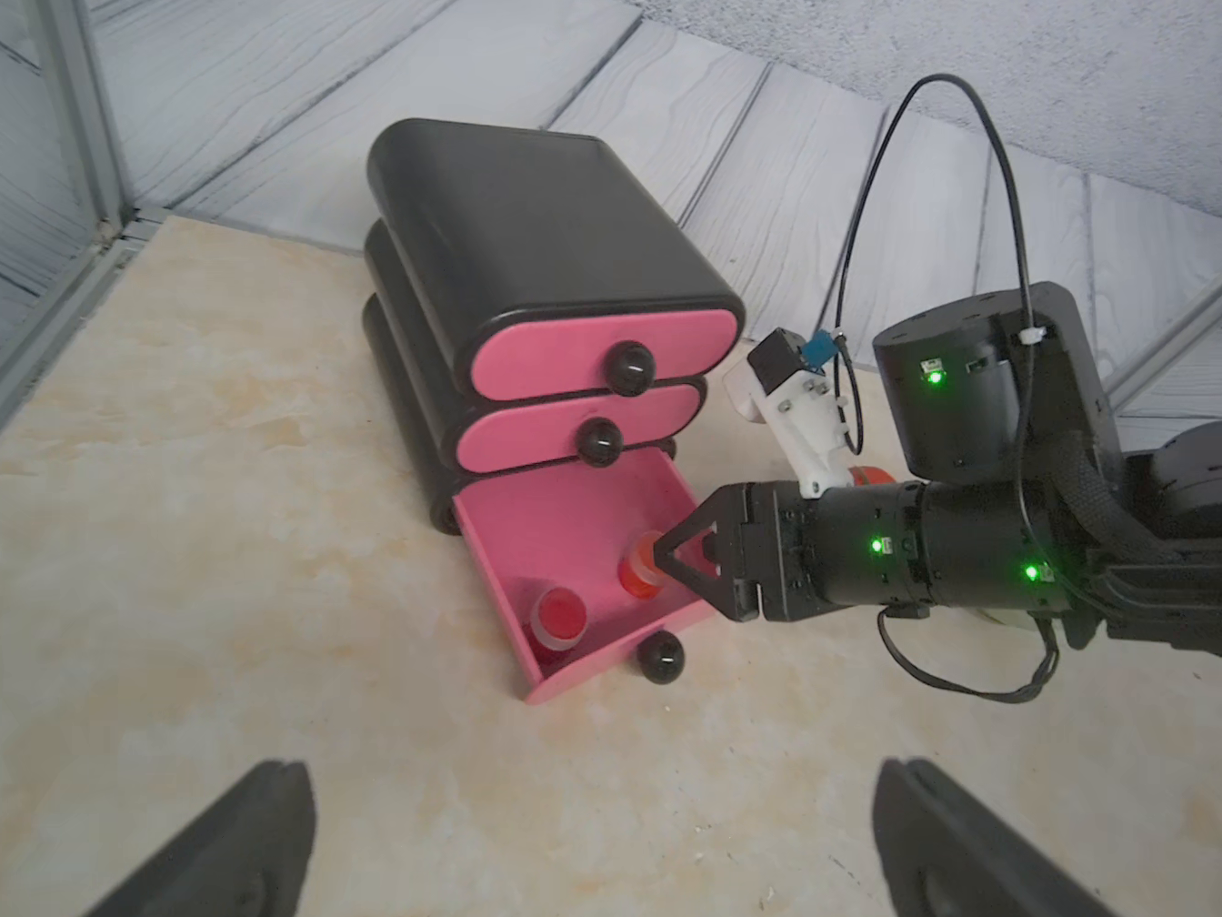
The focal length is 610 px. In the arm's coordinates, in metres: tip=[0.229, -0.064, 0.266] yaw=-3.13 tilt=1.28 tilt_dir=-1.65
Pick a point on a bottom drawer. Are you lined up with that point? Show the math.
Bottom drawer: pixel (571, 515)
Where the gripper would land if it went straight down: below the picture
Gap right in the picture ≈ 0.072 m
Gap up in the picture ≈ 0.233 m
Picture right, in the arm's axes = (cos(yaw), sin(yaw)) = (cos(-3.13), sin(-3.13)) = (-1.000, -0.012)
Picture up, in the arm's axes = (-sin(yaw), cos(yaw)) = (0.012, -1.000)
Move = gap right × picture right + gap up × picture up = 0.072 × (-1.000, -0.012) + 0.233 × (0.012, -1.000) = (-0.069, -0.234) m
Goal = tip + move = (0.229, -0.064) + (-0.069, -0.234) = (0.160, -0.298) m
Length of the move = √((-0.069)² + (-0.234)²) = 0.244 m
Lined up (within 0.02 m)? 0.244 ≥ 0.02, so no
